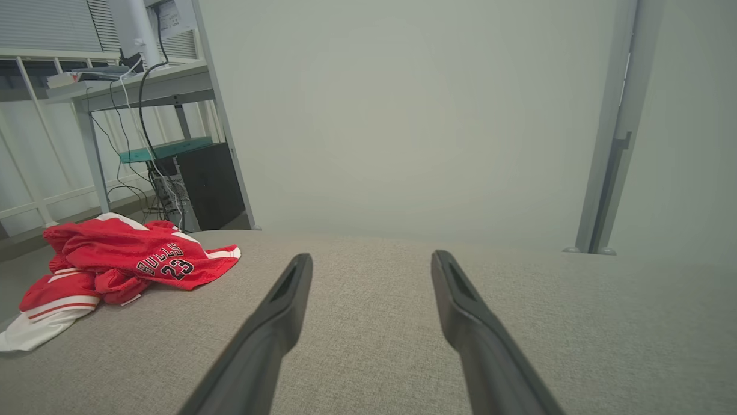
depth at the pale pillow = not in the image
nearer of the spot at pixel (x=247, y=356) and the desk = the spot at pixel (x=247, y=356)
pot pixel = can't see any pot
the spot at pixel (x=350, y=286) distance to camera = 36.7 cm
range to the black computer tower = 169.7 cm
